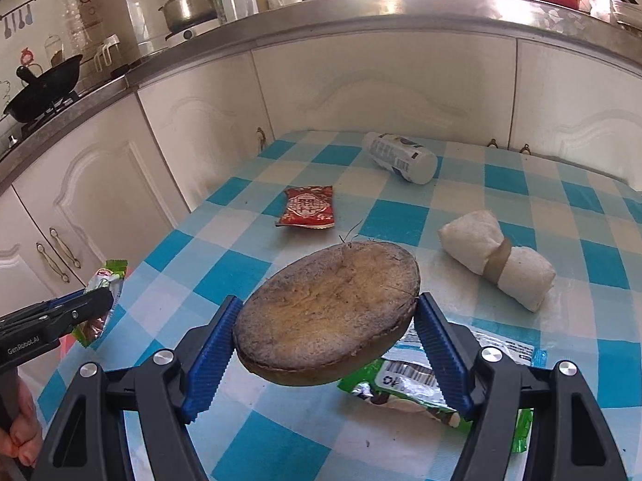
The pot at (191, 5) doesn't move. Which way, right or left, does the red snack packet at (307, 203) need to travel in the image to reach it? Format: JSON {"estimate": "left"}
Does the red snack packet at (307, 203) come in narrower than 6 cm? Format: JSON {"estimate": true}
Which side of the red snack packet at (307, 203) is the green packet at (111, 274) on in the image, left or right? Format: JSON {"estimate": "left"}
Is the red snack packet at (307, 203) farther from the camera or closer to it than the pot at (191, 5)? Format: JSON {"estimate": "closer"}
